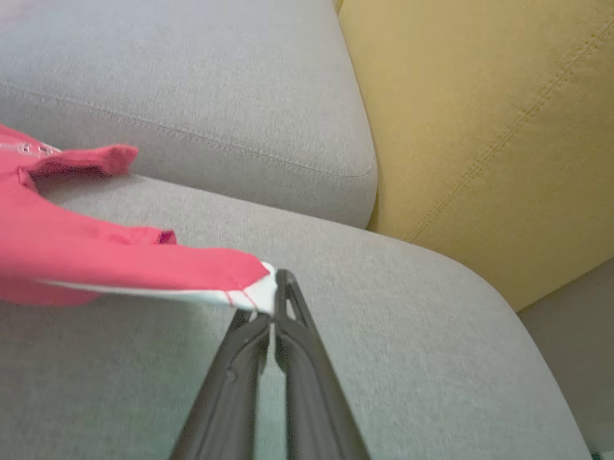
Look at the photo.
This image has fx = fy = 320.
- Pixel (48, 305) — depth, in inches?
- 5.6 in
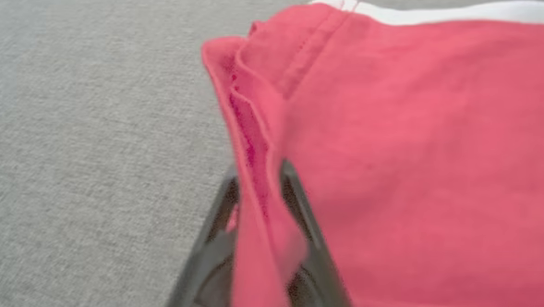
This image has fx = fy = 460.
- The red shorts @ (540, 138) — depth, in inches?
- 6.1 in
